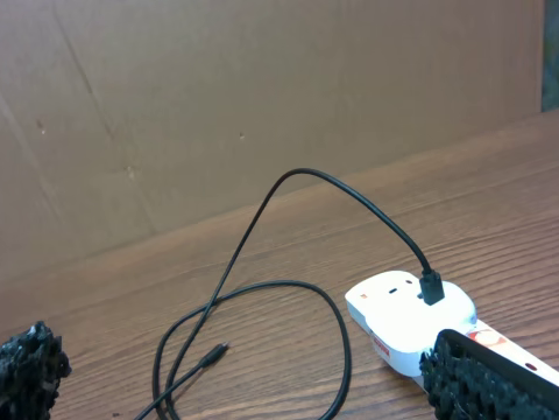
Distance the end effector must still advance to draw level with the white adapter at column 402, row 322? A rough figure will do.
134 mm
Is the white adapter at column 402, row 322 left or right of the gripper, and by how much? A rough figure will do.
right by 105 mm
